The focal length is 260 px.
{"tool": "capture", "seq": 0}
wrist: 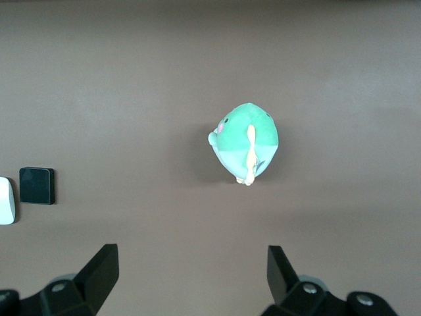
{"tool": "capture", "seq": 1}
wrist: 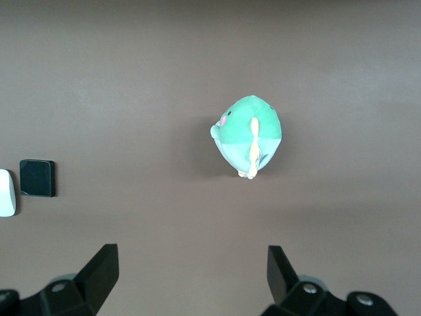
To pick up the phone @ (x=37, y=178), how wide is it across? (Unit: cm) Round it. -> ~8 cm
